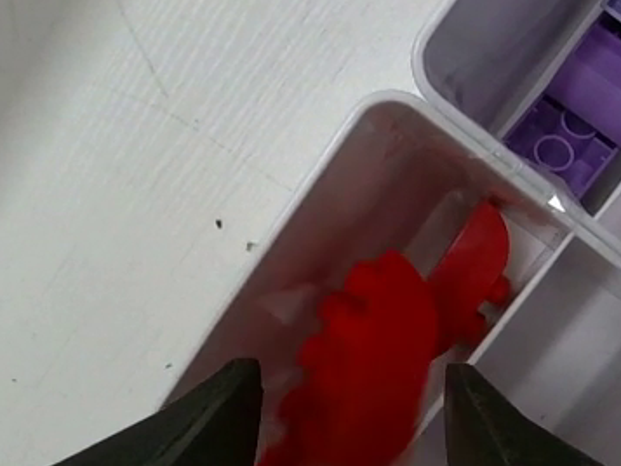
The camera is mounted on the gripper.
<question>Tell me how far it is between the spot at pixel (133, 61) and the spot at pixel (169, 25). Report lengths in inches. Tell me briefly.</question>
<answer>Straight-line distance, the spot at pixel (133, 61) to the spot at pixel (169, 25): 0.9 in.</answer>
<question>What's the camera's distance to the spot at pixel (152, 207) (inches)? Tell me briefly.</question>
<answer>From the lens, the spot at pixel (152, 207) is about 11.9 in away.</answer>
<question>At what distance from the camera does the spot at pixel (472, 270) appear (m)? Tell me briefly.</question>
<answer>The camera is separated from the spot at pixel (472, 270) by 0.159 m.</answer>
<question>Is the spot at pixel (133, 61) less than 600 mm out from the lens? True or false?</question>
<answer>True</answer>
